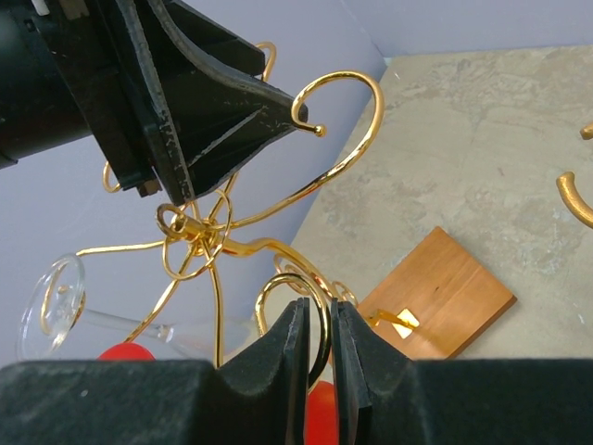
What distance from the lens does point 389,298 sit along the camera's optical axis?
1.543 ft

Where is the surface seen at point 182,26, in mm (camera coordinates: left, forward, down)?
(46, 166, -79)

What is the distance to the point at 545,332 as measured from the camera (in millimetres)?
362

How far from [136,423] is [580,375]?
0.04 metres

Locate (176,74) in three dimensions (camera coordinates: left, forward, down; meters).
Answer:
(0.046, 0.159, -0.057)

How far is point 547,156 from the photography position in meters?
0.43

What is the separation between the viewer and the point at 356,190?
0.61 metres

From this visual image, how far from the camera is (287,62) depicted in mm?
607

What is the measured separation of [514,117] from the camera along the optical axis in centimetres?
48.0

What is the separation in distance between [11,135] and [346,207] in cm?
48.8

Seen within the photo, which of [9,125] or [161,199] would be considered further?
[161,199]

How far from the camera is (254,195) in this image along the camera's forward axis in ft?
2.06

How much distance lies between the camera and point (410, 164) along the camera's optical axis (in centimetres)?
55.9

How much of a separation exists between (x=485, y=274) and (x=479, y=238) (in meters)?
0.06

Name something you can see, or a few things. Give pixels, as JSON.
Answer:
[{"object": "clear wine glass", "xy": [65, 311]}]

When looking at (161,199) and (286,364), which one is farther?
(161,199)

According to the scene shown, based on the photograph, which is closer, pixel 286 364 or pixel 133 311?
pixel 286 364

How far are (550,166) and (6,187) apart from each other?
595 mm
